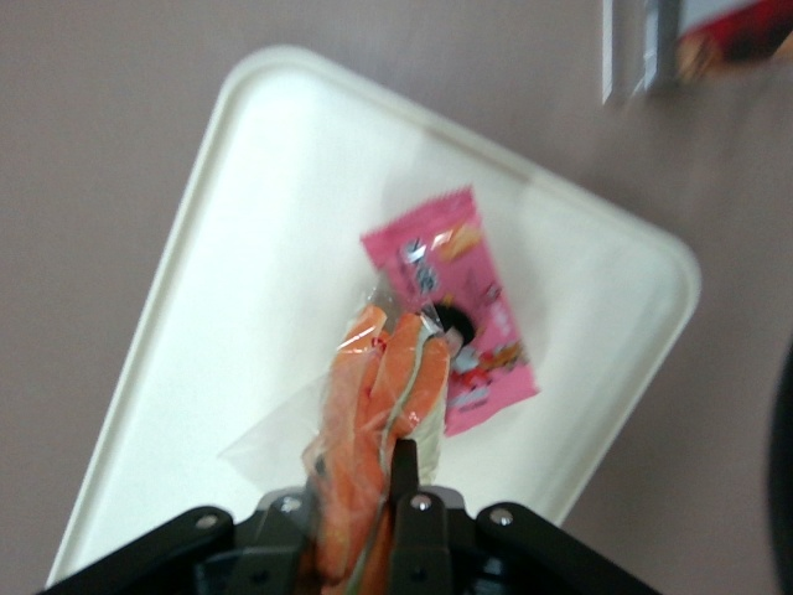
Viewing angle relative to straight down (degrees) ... 13
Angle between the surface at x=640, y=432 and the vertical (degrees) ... 90
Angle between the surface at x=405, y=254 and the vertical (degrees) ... 75
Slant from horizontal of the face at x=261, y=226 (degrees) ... 0
